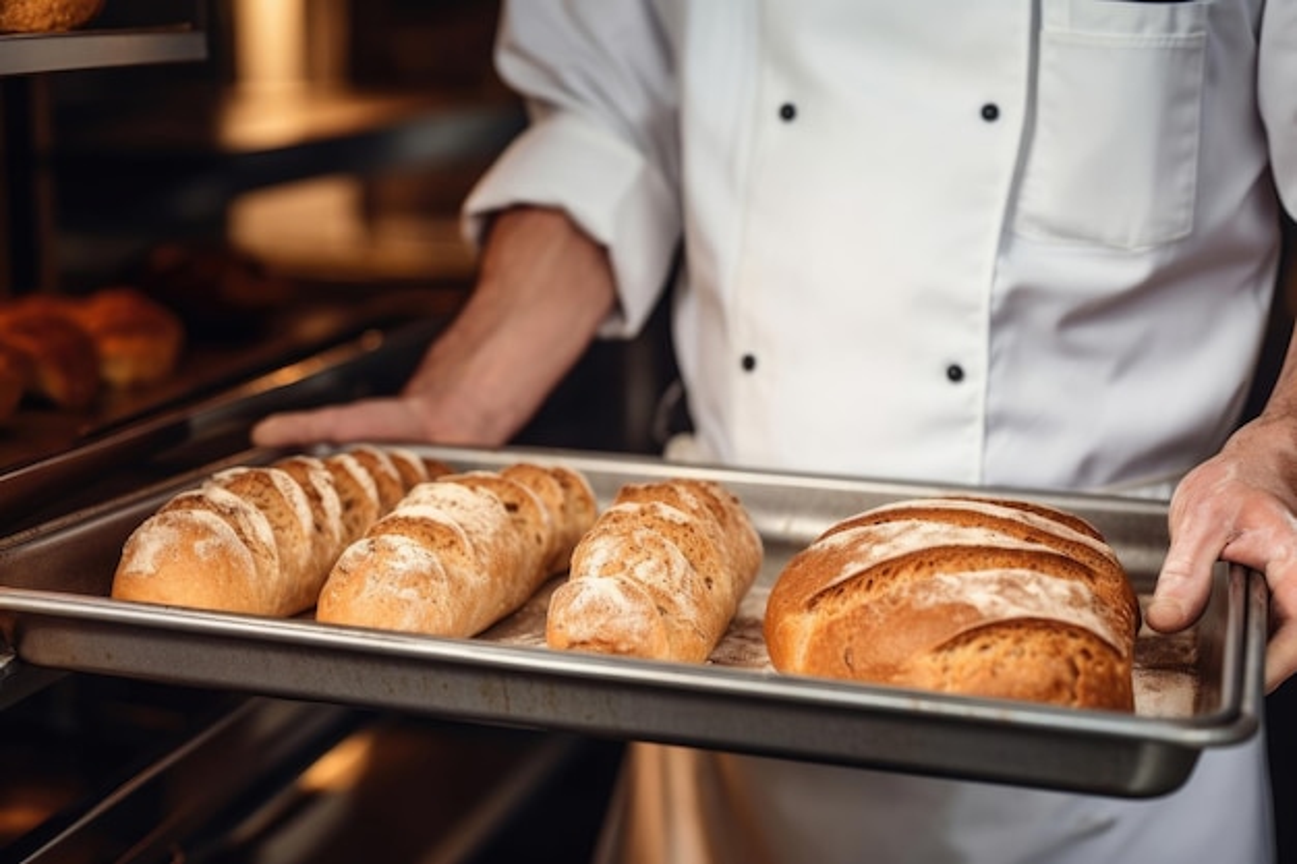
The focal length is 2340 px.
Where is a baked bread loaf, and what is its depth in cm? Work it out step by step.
Location: (960, 606)
Edge pixels: (773, 589), (1138, 618)
Size in pixels = sqrt((1138 - 773)^2 + (618 - 589)^2) = 366 px
Real size: about 19.0 cm
Distance from the camera = focal length * real size / size in pixels = 2340 * 19.0 / 366 = 121.5 cm
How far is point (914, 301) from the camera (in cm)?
156.9
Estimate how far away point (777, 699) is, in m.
1.132
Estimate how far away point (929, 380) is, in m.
1.576
